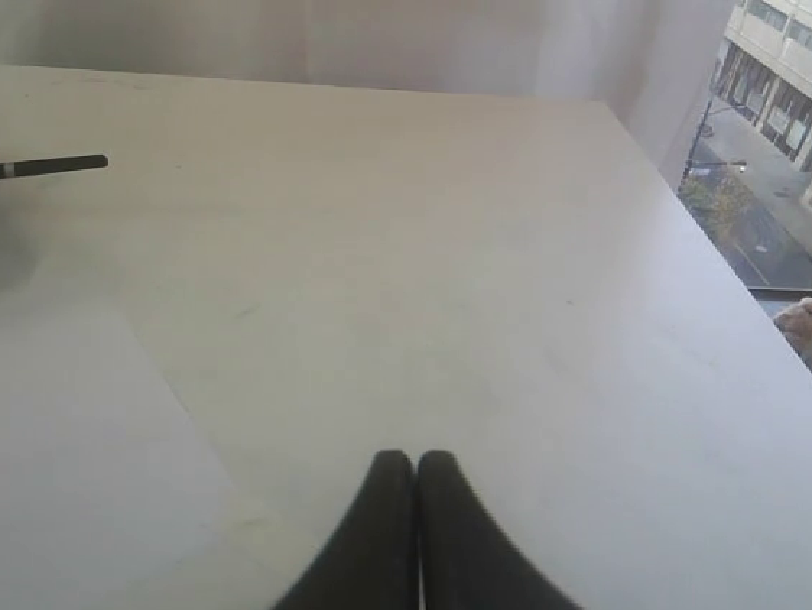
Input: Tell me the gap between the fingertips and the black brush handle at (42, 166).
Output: approx. 0.420 metres
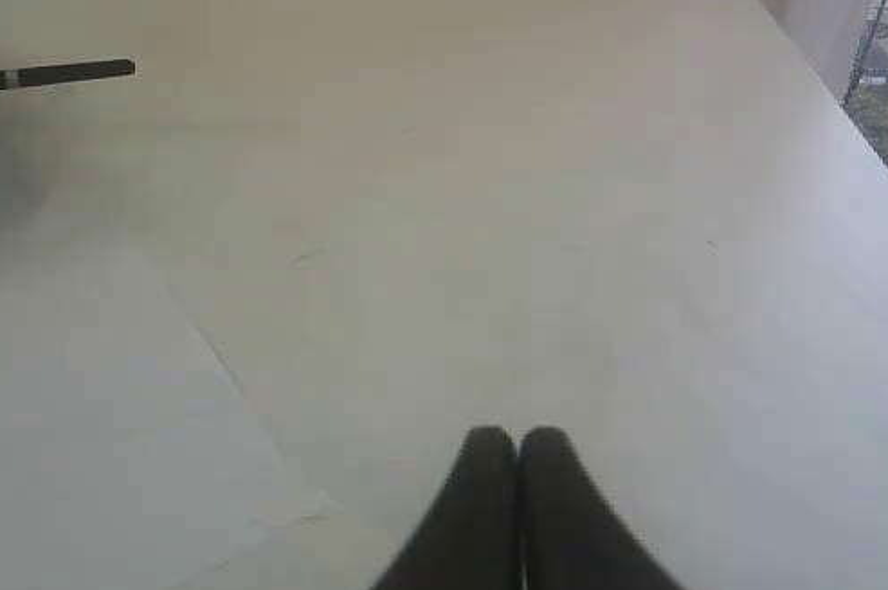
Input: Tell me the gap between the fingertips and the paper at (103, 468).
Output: approx. 0.223 metres
